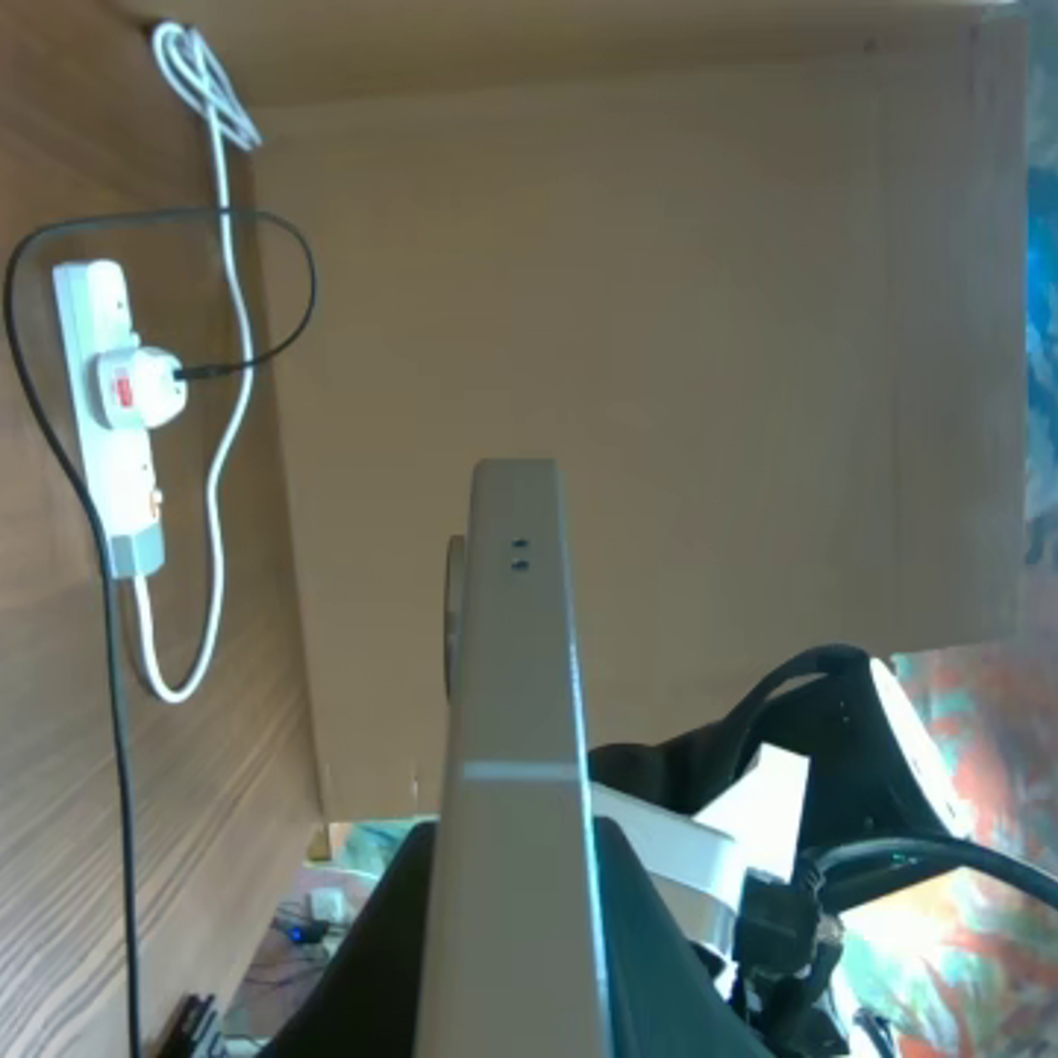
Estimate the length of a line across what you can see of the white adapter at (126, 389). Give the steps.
Real span ≈ 20.0 cm
Opposite edges: (106, 262), (156, 567)
Span in pixels = √((156 − 106)² + (567 − 262)²) = 309 px
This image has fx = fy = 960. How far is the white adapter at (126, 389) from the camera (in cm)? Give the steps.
Distance from the camera = focal length × real span / span in pixels = 960 × 20.0 / 309 = 62.1 cm
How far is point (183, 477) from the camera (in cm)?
76.3
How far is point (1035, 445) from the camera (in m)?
2.40
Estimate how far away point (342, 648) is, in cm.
106.7
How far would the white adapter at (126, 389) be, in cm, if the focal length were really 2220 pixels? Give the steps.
Distance from the camera = focal length × real span / span in pixels = 2220 × 20.0 / 309 = 143.7 cm
